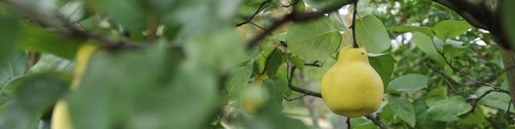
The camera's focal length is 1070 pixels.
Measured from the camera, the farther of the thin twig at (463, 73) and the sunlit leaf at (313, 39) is the thin twig.
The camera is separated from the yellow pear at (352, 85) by 1.43 m.
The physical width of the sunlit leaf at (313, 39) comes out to 0.06 m.
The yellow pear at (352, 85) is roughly 0.09 m across.
